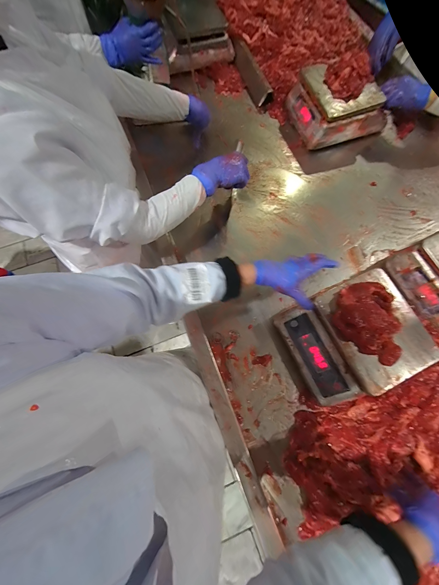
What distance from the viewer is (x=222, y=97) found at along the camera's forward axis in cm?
83.2

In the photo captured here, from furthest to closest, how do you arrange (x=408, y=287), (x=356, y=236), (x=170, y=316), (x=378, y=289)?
(x=356, y=236) → (x=408, y=287) → (x=378, y=289) → (x=170, y=316)

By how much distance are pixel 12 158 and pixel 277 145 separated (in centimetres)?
74.2

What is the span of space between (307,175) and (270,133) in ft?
0.68

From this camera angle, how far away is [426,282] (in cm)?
57.3

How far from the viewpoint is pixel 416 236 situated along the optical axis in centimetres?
67.8

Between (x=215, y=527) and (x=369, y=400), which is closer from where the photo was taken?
(x=215, y=527)

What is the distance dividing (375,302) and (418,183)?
0.53m

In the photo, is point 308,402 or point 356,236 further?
point 356,236

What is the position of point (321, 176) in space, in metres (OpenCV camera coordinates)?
(0.328, -0.375, 0.742)

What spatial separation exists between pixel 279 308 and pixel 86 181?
1.624 ft

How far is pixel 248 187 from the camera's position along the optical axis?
727 mm

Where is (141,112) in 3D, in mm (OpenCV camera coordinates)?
(-203, -467, 597)

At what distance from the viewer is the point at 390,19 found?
0.70m

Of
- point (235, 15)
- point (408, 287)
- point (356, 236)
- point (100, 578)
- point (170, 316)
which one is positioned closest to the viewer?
point (100, 578)

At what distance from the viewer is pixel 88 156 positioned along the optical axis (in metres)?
0.39

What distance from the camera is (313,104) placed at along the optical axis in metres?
0.71

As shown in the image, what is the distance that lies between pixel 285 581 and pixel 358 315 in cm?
39.2

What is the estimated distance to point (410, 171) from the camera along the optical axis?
2.408ft

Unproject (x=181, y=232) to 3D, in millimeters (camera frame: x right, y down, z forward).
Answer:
(-111, -174, 664)

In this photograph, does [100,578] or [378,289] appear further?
[378,289]

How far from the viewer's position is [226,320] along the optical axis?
584 millimetres

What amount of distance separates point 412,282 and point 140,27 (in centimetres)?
98.2
